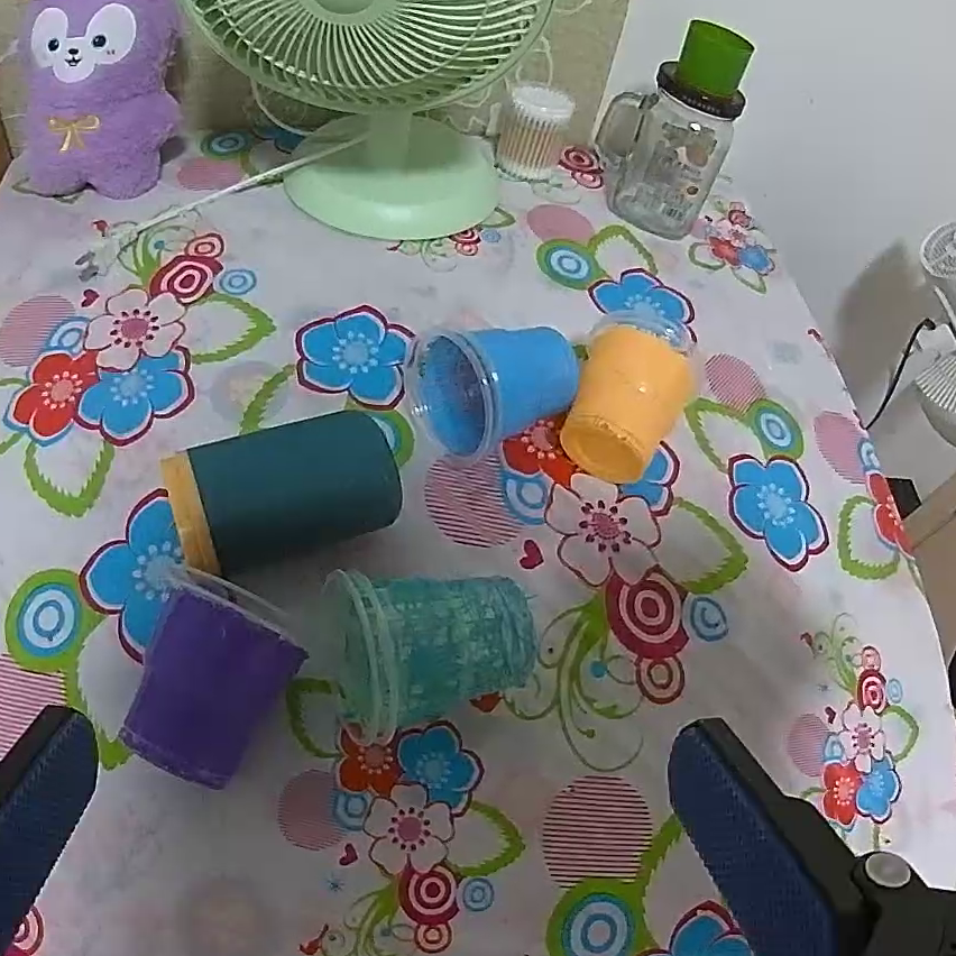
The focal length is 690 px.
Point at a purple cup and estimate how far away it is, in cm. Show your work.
Location: (210, 692)
Edges: (147, 648), (262, 719)
Apparent size = √((262 - 147)² + (719 - 648)²) = 135 px
True size ≈ 5.6 cm
Depth = focal length × true size / apparent size = 690 × 5.6 / 135 = 28.6 cm
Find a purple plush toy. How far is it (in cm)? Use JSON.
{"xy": [103, 70], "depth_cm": 40.9}
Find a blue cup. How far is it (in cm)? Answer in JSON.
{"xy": [496, 395], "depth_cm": 34.2}
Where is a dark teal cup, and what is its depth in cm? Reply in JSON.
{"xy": [288, 490], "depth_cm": 32.1}
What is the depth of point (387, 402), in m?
0.41
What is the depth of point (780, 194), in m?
0.62
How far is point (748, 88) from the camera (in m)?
0.51
